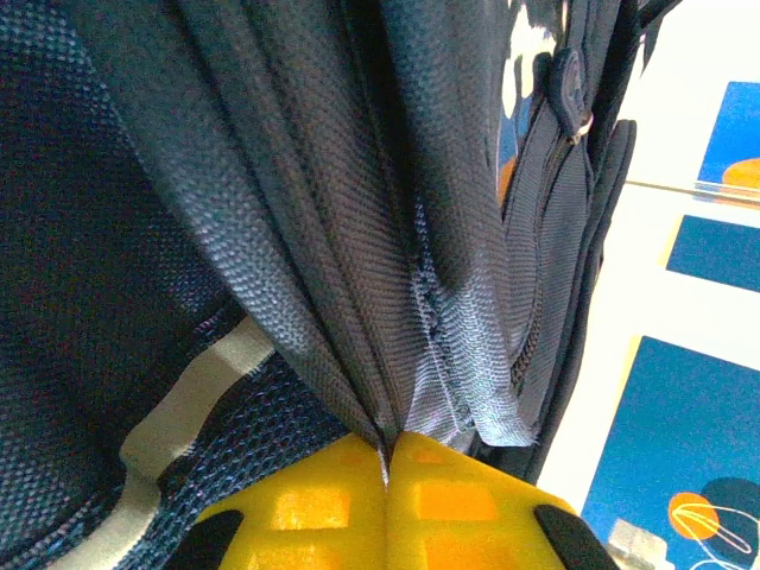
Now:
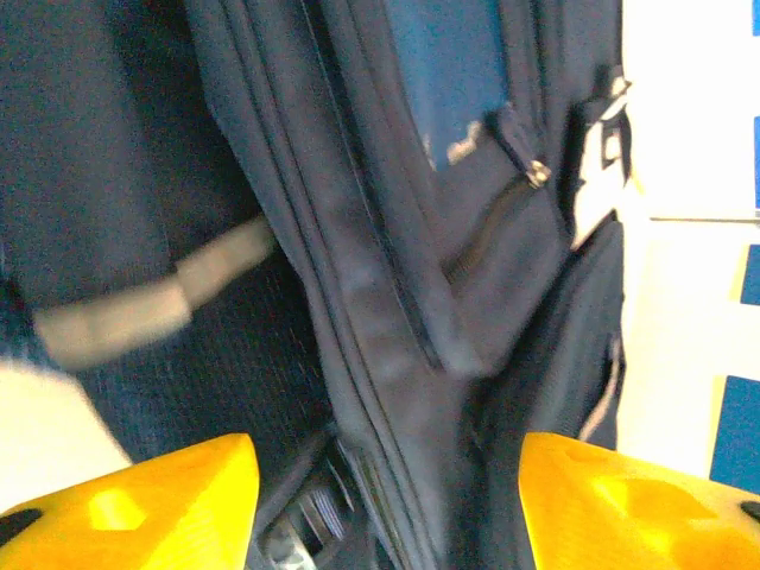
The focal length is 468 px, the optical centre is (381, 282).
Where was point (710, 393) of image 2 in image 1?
[625, 350]
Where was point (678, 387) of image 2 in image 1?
[598, 342]
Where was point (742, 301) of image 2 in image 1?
[668, 267]
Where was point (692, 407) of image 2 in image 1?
[607, 362]
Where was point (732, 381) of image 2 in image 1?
[645, 341]
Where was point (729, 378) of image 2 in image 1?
[644, 338]
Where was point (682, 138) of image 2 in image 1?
[654, 94]
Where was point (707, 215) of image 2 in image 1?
[651, 181]
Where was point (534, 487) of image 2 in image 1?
on the gripper
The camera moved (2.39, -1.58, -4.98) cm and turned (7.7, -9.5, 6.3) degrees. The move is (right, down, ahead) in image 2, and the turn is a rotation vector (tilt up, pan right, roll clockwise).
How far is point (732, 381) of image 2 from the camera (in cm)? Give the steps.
Match in image 1: (645, 341)
Lens distortion: small
With the camera's turn undone = (645, 341) rotated by (-7.7, 9.5, -6.3) degrees = (777, 379)
Disparity in x = 777 − 732 = 45 px
Pixels from centre = 777 − 381 = 396 px
Depth = (focal length × move right − pixels from centre × move ahead) / disparity = (468 × 2.39 − 396 × (-4.98)) / 45 = (1118.52 − (-1972.08)) / 45 = 3090.6 / 45 = 68.7 cm
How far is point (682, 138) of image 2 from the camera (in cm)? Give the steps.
Match in image 1: (654, 94)
Lens distortion: small
With the camera's turn undone = (654, 94) rotated by (-7.7, 9.5, -6.3) degrees = (730, 112)
Disparity in x = 730 − 682 = 48 px
Pixels from centre = 730 − 381 = 349 px
Depth = (focal length × move right − pixels from centre × move ahead) / disparity = (468 × 2.39 − 349 × (-4.98)) / 48 = (1118.52 − (-1738.02)) / 48 = 2856.54 / 48 = 59.5 cm
